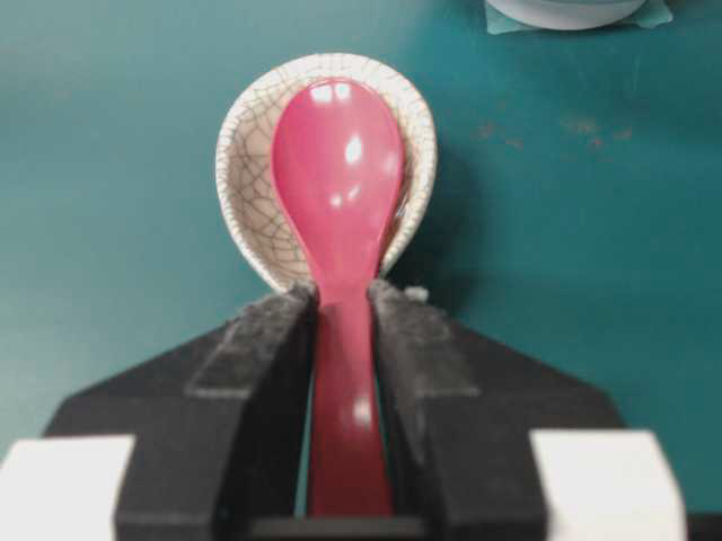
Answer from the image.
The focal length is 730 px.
i need the depth for the beige dish at (251,169)
Answer in a sentence. The camera is separated from the beige dish at (251,169) by 0.212 m.
how far away is the red spoon at (340,192) from the spot at pixel (681,472)
Answer in a sentence. The 3D distance between the spot at pixel (681,472) and the red spoon at (340,192) comes to 0.110 m.
What's the depth to the red spoon at (340,192)? Answer in a sentence. From where the picture was taken, the red spoon at (340,192) is about 0.196 m away.
